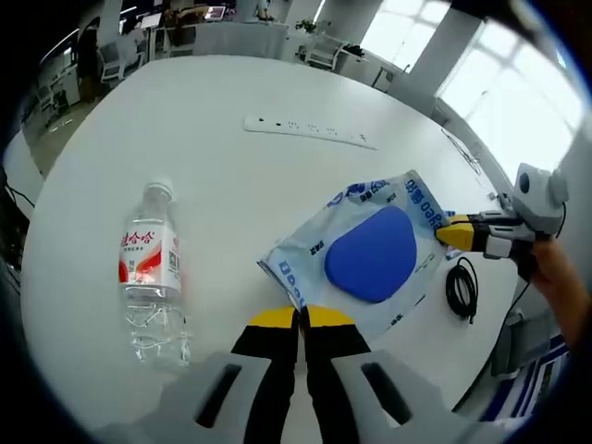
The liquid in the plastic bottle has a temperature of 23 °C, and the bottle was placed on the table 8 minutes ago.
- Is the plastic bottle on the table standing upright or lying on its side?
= The plastic bottle is standing upright.
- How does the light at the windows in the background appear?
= Very bright and overexposed.
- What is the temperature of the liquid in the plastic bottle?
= The temperature of the liquid in the plastic bottle is 23 °C.
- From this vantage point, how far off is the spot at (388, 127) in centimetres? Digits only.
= 51.6
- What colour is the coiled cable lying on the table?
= The coiled cable is black.
